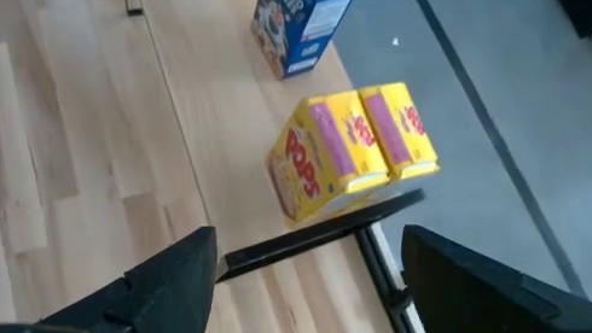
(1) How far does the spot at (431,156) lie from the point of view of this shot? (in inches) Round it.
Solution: 11 inches from the camera.
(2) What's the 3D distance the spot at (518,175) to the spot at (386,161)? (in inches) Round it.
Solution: Roughly 72 inches in a straight line.
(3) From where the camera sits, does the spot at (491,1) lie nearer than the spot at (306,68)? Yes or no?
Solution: No.
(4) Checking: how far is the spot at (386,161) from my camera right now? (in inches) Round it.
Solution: About 11 inches.
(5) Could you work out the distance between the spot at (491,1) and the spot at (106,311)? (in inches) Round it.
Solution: It's about 103 inches.
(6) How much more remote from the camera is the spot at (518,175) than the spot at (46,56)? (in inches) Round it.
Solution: 52 inches more distance.
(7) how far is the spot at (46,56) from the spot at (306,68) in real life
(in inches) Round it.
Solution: 14 inches
